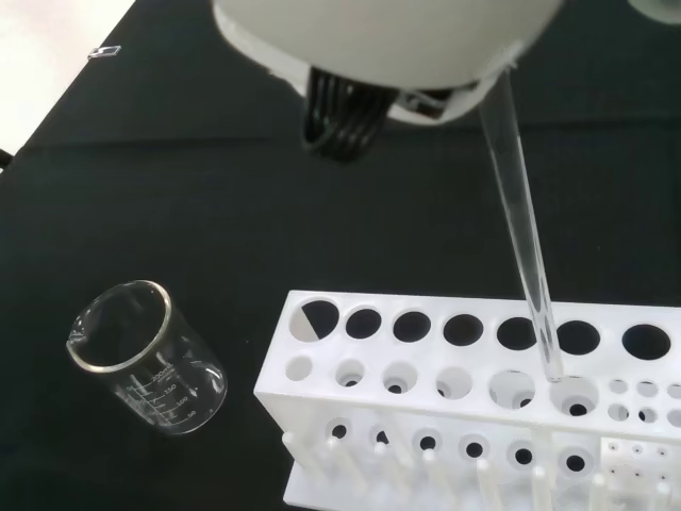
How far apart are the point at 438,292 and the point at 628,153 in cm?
19.6

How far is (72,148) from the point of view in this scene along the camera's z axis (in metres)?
0.763

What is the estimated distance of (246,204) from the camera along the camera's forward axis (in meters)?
0.616

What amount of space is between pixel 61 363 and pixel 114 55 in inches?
19.80

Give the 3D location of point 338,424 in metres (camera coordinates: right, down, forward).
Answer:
(-0.003, 0.113, 0.437)

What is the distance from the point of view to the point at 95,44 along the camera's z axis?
3.048ft

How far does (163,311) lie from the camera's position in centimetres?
44.4

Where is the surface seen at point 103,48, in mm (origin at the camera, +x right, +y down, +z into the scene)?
(-334, -290, 913)

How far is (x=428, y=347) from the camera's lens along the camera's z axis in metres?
0.355

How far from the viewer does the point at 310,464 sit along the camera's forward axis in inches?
15.16

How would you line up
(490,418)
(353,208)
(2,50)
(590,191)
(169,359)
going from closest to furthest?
(490,418)
(169,359)
(590,191)
(353,208)
(2,50)

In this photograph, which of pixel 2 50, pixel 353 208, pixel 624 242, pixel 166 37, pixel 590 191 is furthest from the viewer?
pixel 2 50

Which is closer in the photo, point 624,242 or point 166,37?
point 624,242

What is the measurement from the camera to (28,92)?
34.95 inches

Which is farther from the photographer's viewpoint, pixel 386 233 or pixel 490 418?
pixel 386 233

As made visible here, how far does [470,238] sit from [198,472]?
0.874 feet

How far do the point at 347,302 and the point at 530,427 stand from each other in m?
0.127

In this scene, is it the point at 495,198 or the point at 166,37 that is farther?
the point at 166,37

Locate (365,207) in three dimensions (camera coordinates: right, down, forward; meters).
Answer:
(0.019, -0.044, 0.571)

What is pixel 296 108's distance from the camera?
27.41 inches

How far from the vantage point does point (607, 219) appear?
1.617 feet

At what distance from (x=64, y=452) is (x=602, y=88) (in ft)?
1.772

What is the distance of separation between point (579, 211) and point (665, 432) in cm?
24.2
